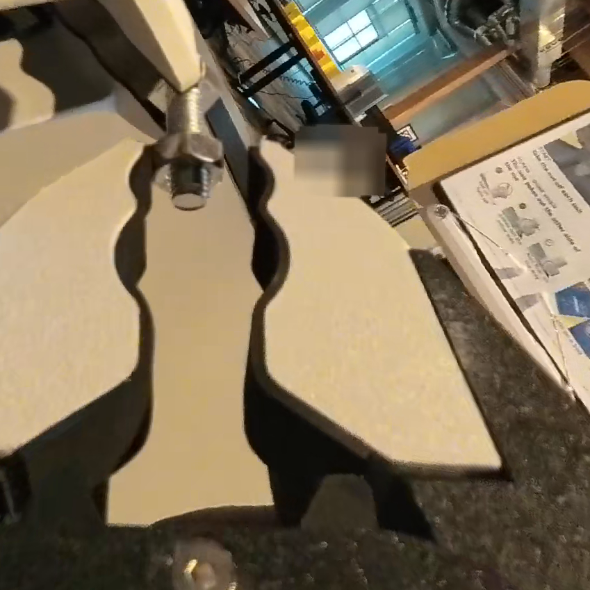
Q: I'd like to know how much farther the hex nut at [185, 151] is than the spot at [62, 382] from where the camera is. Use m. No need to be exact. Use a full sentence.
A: Relative to the camera, the hex nut at [185, 151] is deeper than the spot at [62, 382] by 0.05 meters.
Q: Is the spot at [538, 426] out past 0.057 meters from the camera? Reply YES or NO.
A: YES
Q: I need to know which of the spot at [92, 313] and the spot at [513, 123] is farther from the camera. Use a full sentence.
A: Between the spot at [92, 313] and the spot at [513, 123], the greater distance from the camera belongs to the spot at [513, 123].
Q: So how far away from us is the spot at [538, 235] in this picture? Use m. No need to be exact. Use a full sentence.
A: The spot at [538, 235] has a depth from the camera of 0.60 meters.
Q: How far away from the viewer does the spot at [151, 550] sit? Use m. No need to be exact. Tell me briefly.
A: The spot at [151, 550] sits 0.05 meters from the camera.
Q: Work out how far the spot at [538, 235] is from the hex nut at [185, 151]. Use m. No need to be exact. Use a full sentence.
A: Measured point to point, the spot at [538, 235] and the hex nut at [185, 151] are 0.54 meters apart.
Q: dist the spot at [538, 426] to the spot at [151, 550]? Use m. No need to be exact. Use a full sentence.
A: The 3D distance between the spot at [538, 426] and the spot at [151, 550] comes to 0.05 meters.
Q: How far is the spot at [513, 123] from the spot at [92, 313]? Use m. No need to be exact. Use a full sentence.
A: Between the spot at [513, 123] and the spot at [92, 313], the distance is 0.63 meters.
